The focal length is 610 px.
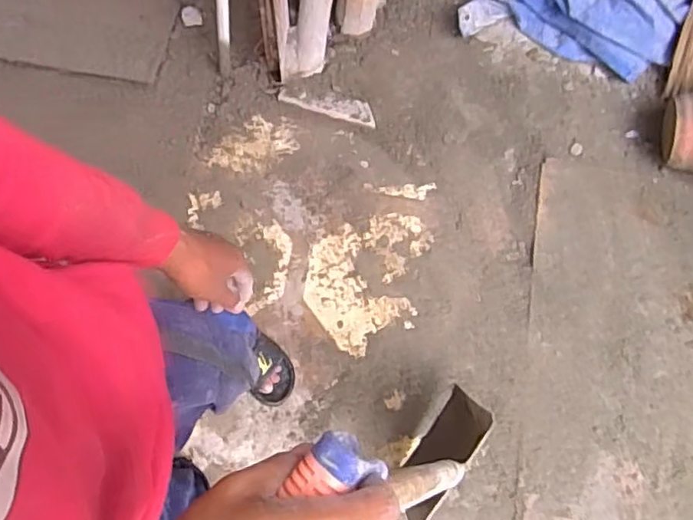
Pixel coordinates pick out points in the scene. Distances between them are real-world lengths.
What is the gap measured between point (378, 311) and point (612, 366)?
50.4 centimetres

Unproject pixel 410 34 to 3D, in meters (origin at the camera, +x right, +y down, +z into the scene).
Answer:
(0.158, -0.560, 1.520)

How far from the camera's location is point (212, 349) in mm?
629

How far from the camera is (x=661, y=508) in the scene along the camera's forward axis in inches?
47.35

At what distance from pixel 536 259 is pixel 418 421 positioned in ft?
1.449

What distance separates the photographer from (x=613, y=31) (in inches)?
54.80

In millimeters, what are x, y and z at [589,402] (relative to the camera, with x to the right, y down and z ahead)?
(501, 293, 1266)

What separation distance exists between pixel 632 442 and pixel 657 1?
3.098 ft

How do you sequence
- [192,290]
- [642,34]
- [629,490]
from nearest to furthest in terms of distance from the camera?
[192,290]
[629,490]
[642,34]

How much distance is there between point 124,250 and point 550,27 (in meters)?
1.288

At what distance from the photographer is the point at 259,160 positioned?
4.727ft

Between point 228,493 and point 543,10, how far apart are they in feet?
4.672

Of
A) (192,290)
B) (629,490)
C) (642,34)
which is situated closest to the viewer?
(192,290)

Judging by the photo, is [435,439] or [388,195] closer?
[435,439]

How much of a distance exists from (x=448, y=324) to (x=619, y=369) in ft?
1.198

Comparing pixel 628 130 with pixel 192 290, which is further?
pixel 628 130

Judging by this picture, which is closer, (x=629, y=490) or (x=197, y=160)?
(x=629, y=490)

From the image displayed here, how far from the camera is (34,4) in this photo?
1504 mm

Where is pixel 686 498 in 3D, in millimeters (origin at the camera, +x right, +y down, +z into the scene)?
(667, 469, 1208)

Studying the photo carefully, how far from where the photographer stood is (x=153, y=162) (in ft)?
4.667

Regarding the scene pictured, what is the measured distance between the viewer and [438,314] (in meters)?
1.340

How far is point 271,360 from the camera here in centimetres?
124.5

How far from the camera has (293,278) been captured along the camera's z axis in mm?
1353
